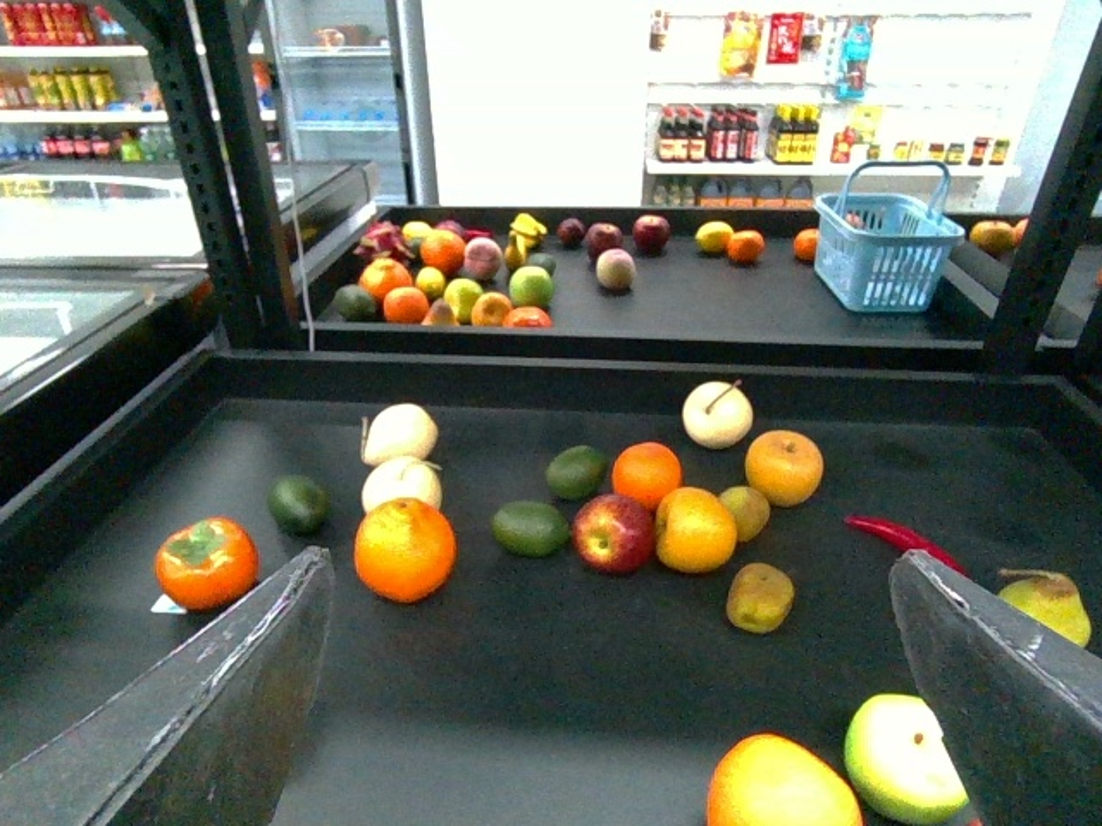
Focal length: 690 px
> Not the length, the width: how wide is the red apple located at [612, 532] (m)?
0.080
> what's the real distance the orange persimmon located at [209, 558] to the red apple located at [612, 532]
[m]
0.378
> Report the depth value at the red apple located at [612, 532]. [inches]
26.3
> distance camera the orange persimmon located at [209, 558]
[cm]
63.1
